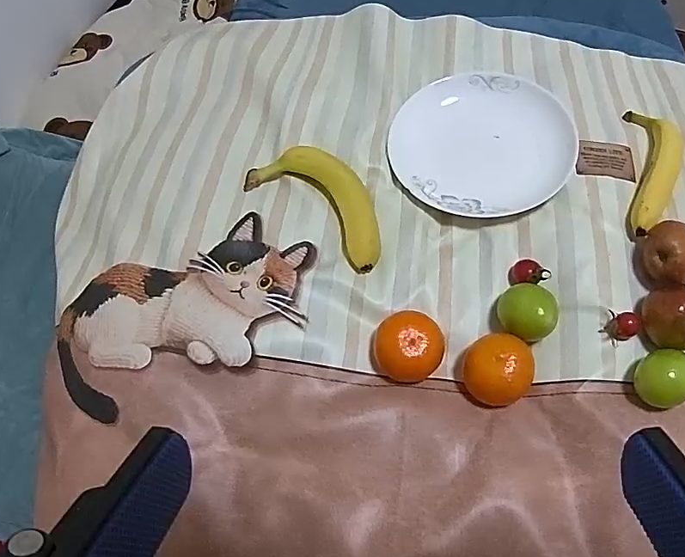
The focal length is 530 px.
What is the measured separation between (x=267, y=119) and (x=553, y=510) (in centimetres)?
45.0

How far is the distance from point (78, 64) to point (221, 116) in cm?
68.8

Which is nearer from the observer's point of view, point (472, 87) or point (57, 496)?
point (57, 496)

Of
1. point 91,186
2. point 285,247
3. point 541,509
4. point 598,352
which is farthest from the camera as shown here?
point 91,186

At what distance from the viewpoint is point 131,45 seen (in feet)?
3.43

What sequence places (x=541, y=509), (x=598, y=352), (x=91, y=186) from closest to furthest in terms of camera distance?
1. (x=541, y=509)
2. (x=598, y=352)
3. (x=91, y=186)

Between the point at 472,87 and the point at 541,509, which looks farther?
the point at 472,87

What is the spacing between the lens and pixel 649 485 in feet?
0.30

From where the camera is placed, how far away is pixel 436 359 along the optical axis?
402 millimetres

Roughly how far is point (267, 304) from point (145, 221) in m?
0.16

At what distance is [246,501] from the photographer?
384mm

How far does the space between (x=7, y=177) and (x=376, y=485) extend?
0.83m

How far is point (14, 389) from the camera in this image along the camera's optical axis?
658mm

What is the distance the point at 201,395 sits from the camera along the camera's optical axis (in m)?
0.41

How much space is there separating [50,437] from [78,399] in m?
0.05

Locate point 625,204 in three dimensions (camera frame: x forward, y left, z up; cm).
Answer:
(45.5, -27.1, 7.3)

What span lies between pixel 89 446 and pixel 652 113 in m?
0.67

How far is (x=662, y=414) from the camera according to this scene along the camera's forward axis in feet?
1.24

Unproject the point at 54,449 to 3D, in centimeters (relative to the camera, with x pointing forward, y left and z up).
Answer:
(42.5, 27.3, -15.7)

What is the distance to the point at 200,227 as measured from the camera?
473 mm

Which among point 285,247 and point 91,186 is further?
point 91,186

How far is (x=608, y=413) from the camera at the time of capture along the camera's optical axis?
1.235 ft

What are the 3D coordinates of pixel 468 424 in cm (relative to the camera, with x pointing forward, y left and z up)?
(38.7, -9.5, -11.2)
